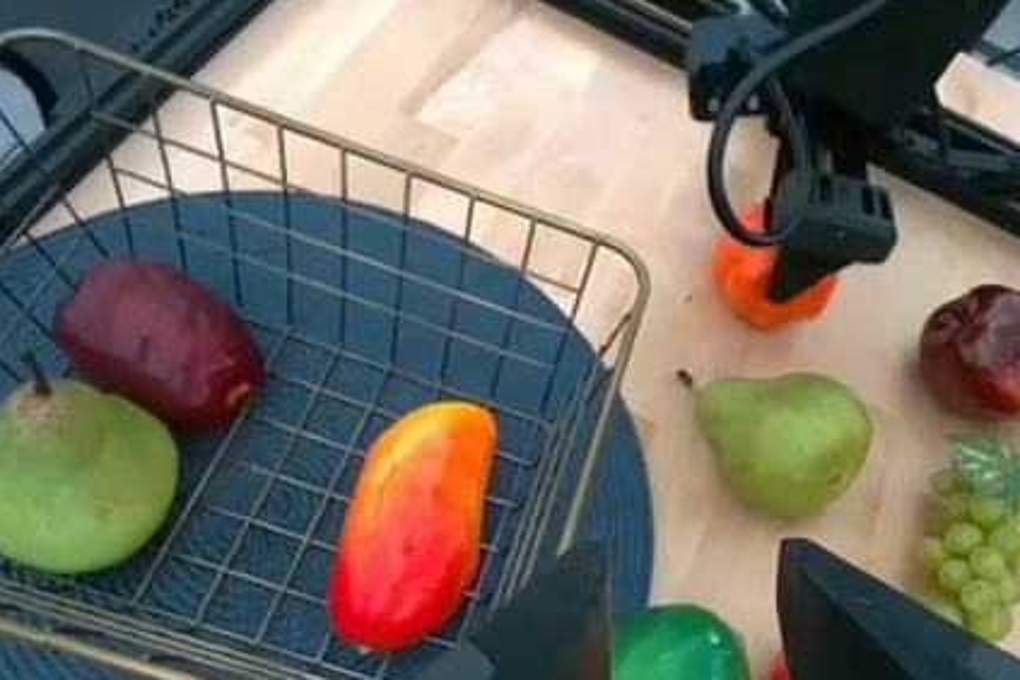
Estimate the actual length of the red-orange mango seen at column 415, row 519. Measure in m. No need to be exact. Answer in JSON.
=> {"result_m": 0.11}
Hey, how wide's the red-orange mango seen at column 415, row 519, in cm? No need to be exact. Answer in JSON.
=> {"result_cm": 6}
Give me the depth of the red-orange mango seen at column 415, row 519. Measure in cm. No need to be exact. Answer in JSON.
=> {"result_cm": 33}
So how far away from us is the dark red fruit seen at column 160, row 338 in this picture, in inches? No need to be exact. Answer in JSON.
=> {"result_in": 13}
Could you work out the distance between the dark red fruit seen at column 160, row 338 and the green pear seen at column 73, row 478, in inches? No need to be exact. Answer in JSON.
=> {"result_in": 3}
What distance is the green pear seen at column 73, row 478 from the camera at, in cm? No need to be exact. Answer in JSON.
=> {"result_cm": 30}
